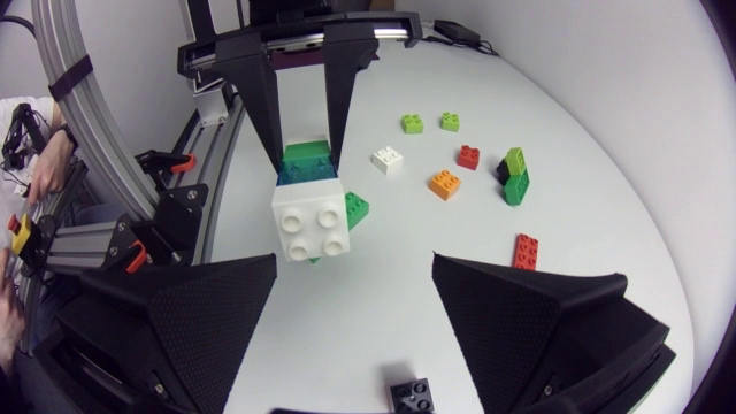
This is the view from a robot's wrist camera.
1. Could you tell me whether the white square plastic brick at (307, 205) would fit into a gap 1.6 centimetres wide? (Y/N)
N
